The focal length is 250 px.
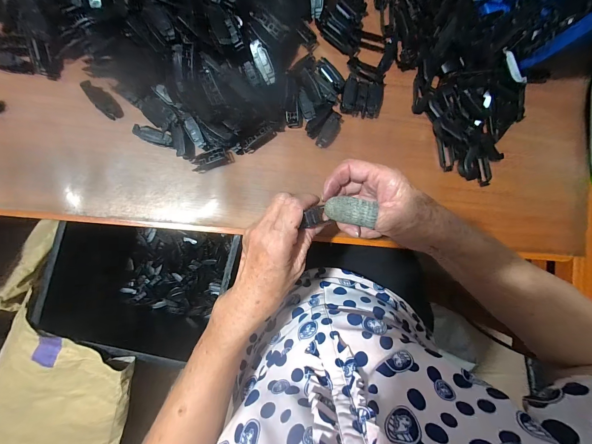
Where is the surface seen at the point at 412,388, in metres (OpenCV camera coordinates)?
(0.110, 0.158, 0.239)

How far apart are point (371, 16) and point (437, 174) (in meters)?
0.249

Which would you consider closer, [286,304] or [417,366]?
[417,366]

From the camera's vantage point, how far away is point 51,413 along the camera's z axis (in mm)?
657

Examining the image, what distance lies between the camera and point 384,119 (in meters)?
0.367

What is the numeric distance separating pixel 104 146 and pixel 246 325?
0.304 m

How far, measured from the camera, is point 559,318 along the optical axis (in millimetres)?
233

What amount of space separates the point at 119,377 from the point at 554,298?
2.591 ft

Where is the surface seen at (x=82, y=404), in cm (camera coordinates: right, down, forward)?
(-55.2, 47.2, 65.1)

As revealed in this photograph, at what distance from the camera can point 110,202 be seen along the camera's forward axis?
1.094 ft

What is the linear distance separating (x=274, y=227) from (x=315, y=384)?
174 millimetres

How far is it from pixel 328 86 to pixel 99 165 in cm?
32.5

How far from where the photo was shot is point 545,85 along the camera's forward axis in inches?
15.28

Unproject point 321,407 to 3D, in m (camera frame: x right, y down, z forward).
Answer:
(0.024, 0.170, 0.232)

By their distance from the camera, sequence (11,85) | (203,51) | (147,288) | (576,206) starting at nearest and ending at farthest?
(203,51) < (11,85) < (576,206) < (147,288)

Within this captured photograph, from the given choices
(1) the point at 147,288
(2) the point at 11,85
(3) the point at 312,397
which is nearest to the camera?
(3) the point at 312,397

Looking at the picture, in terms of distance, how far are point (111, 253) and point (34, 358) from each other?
31.0cm

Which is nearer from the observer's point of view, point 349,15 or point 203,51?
point 203,51

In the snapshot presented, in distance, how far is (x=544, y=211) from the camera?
39.2 centimetres

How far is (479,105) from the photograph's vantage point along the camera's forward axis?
349 millimetres

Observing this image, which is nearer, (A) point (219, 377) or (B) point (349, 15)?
(A) point (219, 377)

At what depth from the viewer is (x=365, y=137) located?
0.360m

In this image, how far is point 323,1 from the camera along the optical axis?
1.118ft
